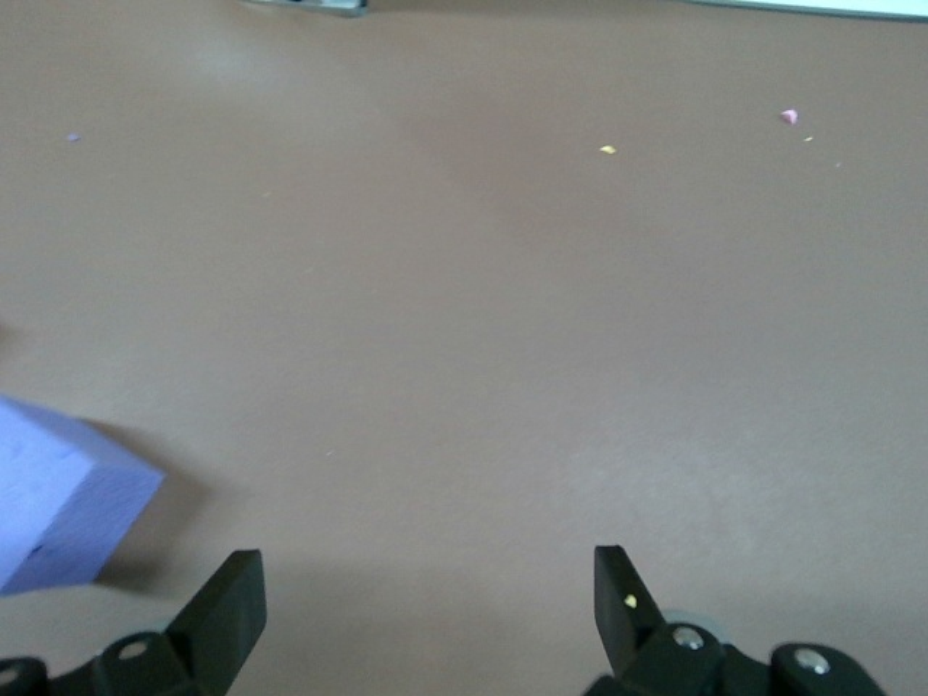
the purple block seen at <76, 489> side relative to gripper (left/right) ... Left
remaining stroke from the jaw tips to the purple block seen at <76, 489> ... 0.062 meters
